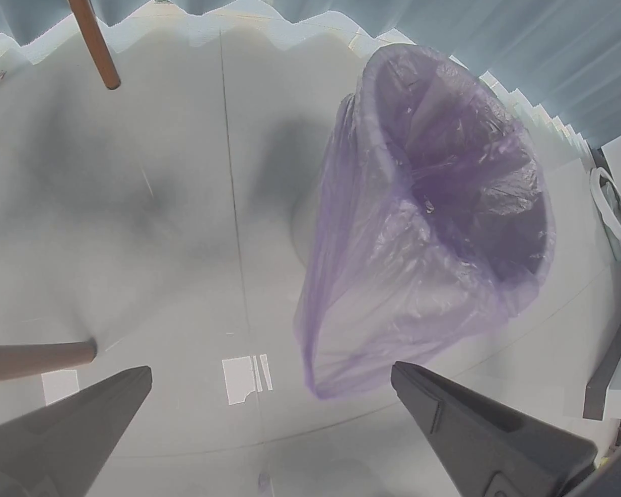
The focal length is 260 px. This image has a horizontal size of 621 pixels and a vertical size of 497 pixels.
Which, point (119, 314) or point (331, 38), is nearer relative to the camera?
point (119, 314)

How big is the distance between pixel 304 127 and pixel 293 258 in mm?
224

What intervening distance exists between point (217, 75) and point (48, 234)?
14.57 inches

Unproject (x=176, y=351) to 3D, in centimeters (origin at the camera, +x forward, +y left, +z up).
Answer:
(27.8, 15.9, -12.7)

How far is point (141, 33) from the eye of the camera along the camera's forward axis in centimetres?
34.4

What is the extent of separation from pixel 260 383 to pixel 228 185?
0.880 ft

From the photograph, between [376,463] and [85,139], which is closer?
[85,139]

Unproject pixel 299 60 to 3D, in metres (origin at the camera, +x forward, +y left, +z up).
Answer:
(0.449, 0.010, 0.373)

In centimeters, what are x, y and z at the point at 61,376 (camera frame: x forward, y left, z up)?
(21.3, 30.0, -16.6)

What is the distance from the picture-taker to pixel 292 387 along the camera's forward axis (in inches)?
12.42

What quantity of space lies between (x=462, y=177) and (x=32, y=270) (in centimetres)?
54.0

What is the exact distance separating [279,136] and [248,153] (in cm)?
6.2

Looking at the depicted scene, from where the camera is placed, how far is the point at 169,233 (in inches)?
12.10

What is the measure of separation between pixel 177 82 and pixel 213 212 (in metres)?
0.24

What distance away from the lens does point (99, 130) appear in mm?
290

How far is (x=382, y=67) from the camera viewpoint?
0.17 meters

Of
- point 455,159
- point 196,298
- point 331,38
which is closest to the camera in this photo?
point 455,159

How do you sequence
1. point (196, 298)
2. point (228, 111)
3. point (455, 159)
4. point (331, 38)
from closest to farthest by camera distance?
point (455, 159), point (196, 298), point (228, 111), point (331, 38)

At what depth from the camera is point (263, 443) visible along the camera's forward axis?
28.4cm

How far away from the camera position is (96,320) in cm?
25.1

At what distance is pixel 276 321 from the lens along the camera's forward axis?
1.085ft

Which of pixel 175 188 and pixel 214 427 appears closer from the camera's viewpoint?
pixel 214 427

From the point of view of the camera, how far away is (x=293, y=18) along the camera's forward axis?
420 mm
